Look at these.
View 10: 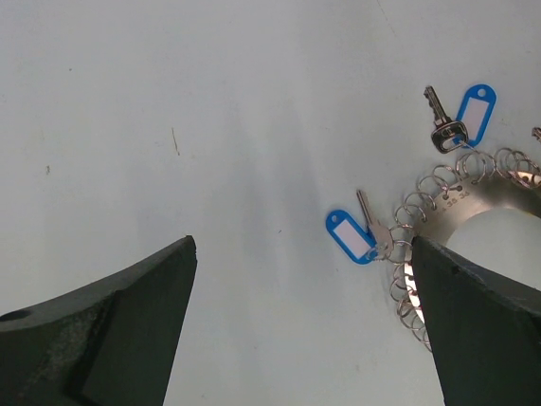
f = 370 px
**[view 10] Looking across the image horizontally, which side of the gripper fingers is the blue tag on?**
right

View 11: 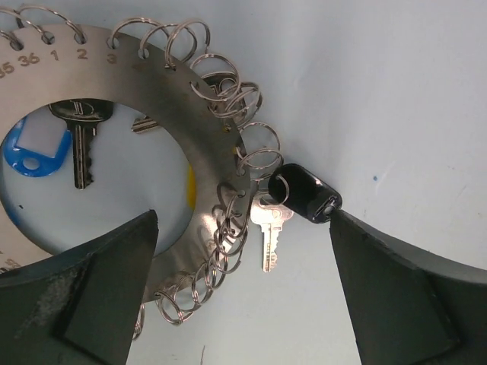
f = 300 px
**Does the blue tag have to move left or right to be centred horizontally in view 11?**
right

